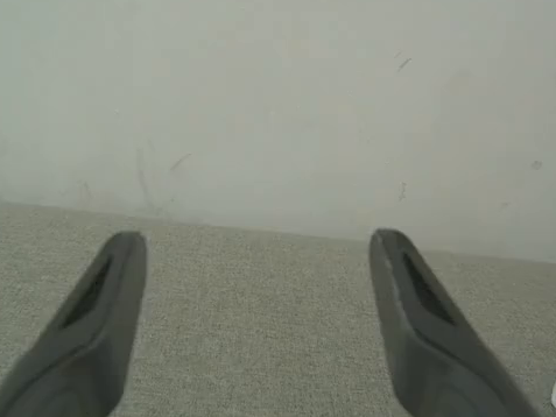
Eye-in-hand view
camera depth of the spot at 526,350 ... 32.9 cm
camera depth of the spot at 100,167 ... 55.5 cm
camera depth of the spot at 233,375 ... 28.1 cm
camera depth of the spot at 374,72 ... 50.7 cm
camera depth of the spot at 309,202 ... 57.3 cm
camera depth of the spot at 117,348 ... 8.2 cm
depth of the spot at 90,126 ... 53.3 cm
